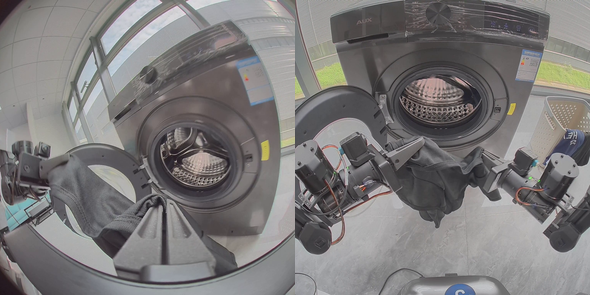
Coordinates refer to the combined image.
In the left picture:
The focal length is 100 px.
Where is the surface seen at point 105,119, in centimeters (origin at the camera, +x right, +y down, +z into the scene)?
(-80.5, -52.2, 180.9)

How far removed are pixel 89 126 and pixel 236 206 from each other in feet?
9.503

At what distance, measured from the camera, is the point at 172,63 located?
213 millimetres

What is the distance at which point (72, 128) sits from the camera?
3.019 metres

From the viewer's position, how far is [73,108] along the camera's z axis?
8.938 ft

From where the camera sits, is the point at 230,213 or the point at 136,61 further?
the point at 136,61

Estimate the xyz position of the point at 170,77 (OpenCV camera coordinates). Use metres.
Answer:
(0.057, -0.190, 0.233)

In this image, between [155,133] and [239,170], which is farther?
[155,133]

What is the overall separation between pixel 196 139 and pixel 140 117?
0.357m

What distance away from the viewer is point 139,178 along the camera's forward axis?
0.412 metres

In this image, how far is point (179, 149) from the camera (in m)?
0.646

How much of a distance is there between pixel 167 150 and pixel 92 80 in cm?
211.1

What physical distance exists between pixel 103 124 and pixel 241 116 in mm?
2113

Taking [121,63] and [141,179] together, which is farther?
[121,63]

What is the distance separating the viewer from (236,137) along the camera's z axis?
19.3 centimetres

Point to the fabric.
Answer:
(131, 215)

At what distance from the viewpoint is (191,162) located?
1.966 ft

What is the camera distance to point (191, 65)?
186mm
